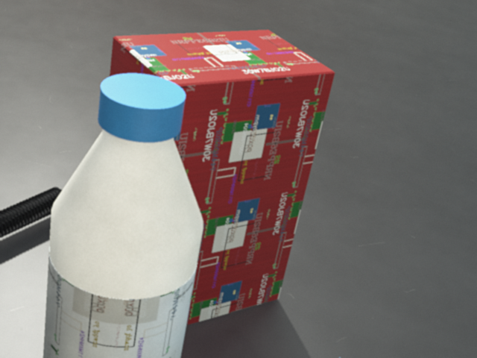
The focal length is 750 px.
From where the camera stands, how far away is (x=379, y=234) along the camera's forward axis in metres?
0.546

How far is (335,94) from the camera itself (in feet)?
2.535

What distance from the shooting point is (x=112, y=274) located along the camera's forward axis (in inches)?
10.54

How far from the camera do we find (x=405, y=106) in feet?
2.551

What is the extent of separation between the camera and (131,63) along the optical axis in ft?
1.190

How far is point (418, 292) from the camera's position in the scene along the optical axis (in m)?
0.491

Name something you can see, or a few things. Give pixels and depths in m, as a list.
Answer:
- bottle (125, 233): 0.264 m

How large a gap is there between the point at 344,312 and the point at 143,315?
20.8 cm

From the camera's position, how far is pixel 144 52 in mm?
363

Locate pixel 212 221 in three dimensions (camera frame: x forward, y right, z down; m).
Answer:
(0.392, -0.014, 0.022)

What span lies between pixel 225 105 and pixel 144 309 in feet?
0.387

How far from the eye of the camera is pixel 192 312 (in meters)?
0.420

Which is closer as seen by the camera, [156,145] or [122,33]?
[156,145]

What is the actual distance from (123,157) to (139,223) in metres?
0.024

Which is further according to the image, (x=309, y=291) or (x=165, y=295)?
(x=309, y=291)

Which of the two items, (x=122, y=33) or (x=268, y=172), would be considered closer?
(x=268, y=172)

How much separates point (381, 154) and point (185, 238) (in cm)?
41.8

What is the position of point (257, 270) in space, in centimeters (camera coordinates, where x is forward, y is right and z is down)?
(43.3, 1.1, 5.3)
